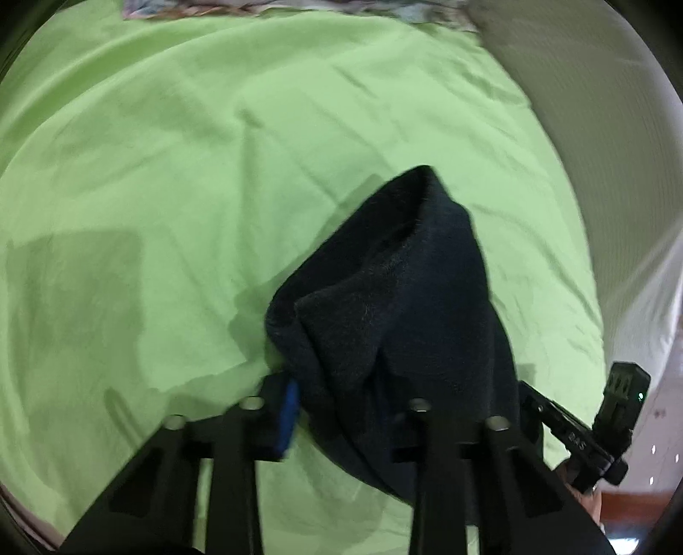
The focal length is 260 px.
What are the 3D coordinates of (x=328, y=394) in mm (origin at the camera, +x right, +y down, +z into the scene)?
(-4, 52, 118)

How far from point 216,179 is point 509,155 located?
1.073 feet

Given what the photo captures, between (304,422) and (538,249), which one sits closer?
(304,422)

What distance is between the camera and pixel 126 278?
102mm

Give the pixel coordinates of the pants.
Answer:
(397,308)

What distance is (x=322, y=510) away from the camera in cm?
13.5

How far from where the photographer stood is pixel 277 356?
0.134 m

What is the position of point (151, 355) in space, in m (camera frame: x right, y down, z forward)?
(-0.093, 0.035, 0.105)

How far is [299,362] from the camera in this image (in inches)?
4.63

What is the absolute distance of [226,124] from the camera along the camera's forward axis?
12.4 cm

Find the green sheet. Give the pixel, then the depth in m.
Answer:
(171, 171), 0.113 m

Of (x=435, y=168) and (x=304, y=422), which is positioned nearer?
(x=304, y=422)

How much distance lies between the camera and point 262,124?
0.436ft

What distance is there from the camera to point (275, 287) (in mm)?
137

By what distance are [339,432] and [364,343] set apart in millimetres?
52

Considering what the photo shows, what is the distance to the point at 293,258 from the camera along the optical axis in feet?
0.467

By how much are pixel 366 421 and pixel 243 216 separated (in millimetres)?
122

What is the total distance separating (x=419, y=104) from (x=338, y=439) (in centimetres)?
26.3
